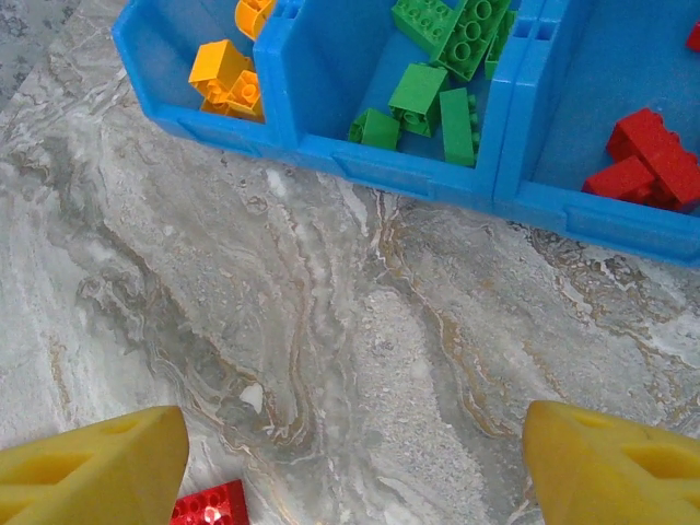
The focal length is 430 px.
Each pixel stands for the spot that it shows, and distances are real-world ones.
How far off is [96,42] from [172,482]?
611 millimetres

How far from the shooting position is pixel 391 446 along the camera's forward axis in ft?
0.919

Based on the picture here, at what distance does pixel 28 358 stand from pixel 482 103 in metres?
0.468

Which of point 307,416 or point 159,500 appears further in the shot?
point 307,416

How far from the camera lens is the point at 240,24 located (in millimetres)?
397

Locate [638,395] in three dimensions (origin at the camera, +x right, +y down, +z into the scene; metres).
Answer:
(0.167, 0.077, 0.246)

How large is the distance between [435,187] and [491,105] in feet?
0.216

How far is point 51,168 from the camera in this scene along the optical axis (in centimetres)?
47.9

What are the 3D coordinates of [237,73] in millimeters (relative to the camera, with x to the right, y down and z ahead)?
(-100, -167, 375)

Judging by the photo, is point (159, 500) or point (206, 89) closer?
point (159, 500)

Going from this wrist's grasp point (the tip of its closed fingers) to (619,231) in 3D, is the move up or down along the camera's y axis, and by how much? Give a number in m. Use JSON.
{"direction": "up", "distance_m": 0.053}

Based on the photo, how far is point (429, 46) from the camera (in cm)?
34.4

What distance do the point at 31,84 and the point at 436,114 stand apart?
1.767 feet

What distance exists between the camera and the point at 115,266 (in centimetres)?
40.5

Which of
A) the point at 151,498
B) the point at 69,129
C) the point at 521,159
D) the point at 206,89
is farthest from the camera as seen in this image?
the point at 69,129

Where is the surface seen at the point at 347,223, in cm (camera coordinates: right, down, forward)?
(-0.3, -3.1, 34.0)

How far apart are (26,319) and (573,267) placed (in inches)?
19.41

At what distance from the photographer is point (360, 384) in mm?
299

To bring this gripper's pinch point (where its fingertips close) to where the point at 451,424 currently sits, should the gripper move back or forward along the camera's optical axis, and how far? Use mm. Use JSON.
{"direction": "forward", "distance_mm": 180}

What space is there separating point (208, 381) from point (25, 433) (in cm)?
19.2

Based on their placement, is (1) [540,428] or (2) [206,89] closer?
(1) [540,428]

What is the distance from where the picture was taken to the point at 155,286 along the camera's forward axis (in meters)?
0.382

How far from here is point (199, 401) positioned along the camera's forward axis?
33.4 cm

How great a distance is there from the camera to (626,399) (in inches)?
9.72

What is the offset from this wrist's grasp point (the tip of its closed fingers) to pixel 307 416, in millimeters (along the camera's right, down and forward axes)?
(-32, 74, 210)

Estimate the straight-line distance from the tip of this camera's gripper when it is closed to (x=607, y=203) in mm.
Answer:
204

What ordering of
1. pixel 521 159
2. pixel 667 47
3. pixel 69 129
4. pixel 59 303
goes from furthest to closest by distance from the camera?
1. pixel 69 129
2. pixel 59 303
3. pixel 667 47
4. pixel 521 159
